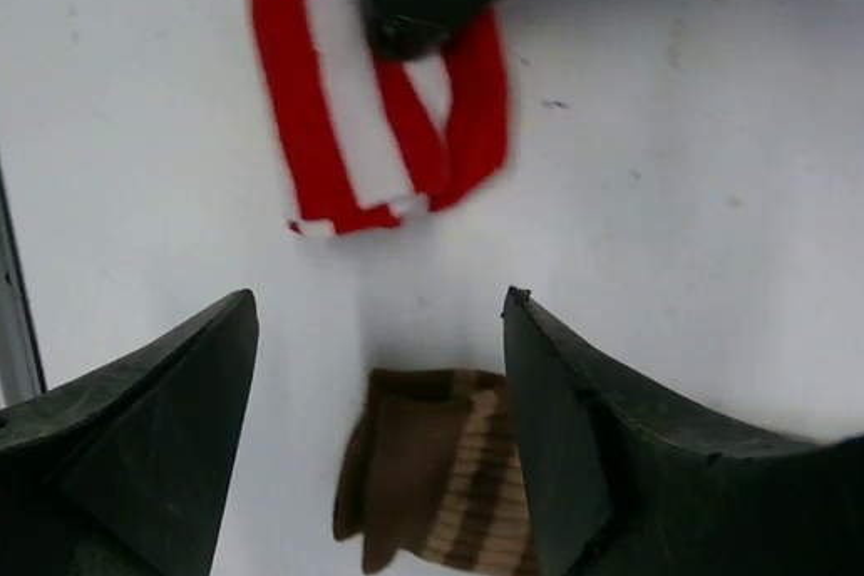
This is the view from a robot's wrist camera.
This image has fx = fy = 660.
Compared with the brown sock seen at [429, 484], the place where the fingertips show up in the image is higher.
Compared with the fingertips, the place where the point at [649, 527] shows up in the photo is lower.
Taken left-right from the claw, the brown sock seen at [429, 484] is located 15 mm right.
